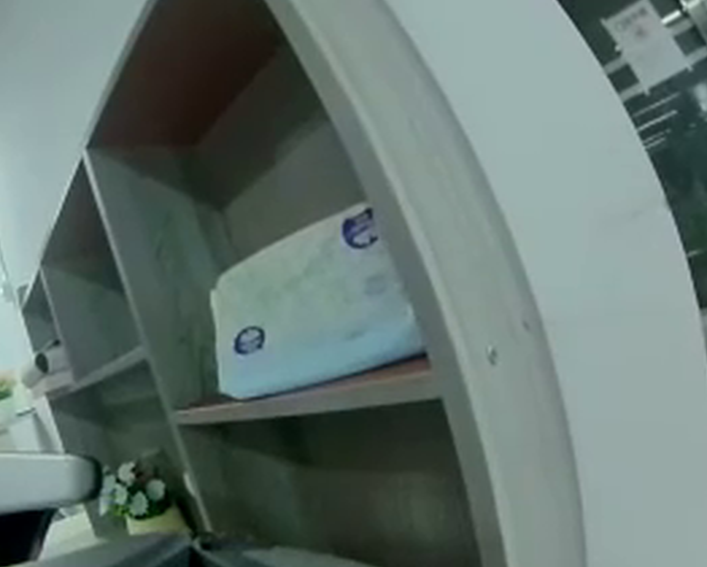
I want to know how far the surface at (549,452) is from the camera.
22.5 cm
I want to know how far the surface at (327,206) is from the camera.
34.8 cm
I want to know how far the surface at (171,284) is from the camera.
34.9 cm
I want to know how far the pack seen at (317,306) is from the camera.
23.9 cm
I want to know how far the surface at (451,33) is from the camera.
27.2 cm
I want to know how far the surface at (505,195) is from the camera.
27.6 cm
